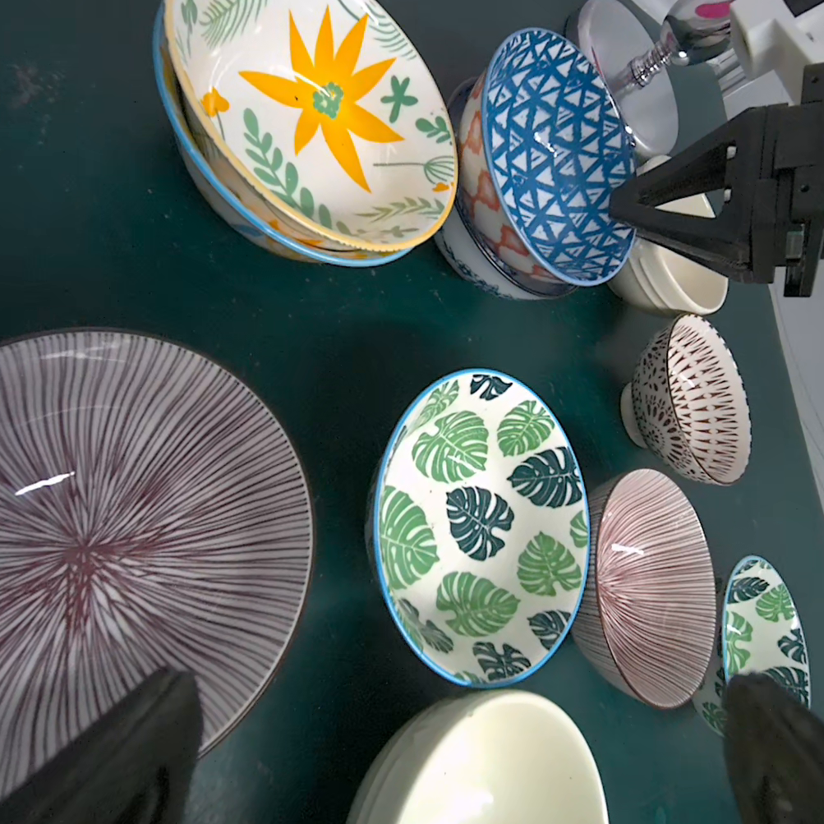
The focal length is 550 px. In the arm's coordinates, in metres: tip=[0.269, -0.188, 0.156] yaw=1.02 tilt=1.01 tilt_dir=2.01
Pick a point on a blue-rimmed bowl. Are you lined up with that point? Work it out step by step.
Blue-rimmed bowl: pixel (479, 527)
Where the gripper would land, going straight down: (262, 657)
Offset right in the image ≈ 0.123 m
Offset up in the image ≈ 0.045 m
Image right, in the arm's axes = (cos(yaw), sin(yaw)) = (cos(1.02), sin(1.02)) = (0.523, 0.852)
Image up, in the arm's axes = (-sin(yaw), cos(yaw)) = (-0.852, 0.523)
Move = offset right × image right + offset up × image up = 0.123 × (0.523, 0.852) + 0.045 × (-0.852, 0.523) = (0.026, 0.128) m
Target = tip + move = (0.269, -0.188) + (0.026, 0.128) = (0.295, -0.060) m
Length of the move = √(0.026² + 0.128²) = 0.131 m
Lined up (within 0.02 m)? 0.131 ≥ 0.02, so no
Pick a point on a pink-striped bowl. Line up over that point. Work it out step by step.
Pink-striped bowl: pixel (648, 605)
Where the gripper would land, going straight down: (262, 657)
Offset right in the image ≈ 0.247 m
Offset up in the image ≈ 0.006 m
Image right, in the arm's axes = (cos(yaw), sin(yaw)) = (cos(1.02), sin(1.02)) = (0.523, 0.852)
Image up, in the arm's axes = (-sin(yaw), cos(yaw)) = (-0.852, 0.523)
Move = offset right × image right + offset up × image up = 0.247 × (0.523, 0.852) + 0.006 × (-0.852, 0.523) = (0.124, 0.214) m
Target = tip + move = (0.269, -0.188) + (0.124, 0.214) = (0.393, 0.026) m
Length of the move = √(0.124² + 0.214²) = 0.247 m
Lined up before the move (within 0.02 m)? 0.247 ≥ 0.02, so no
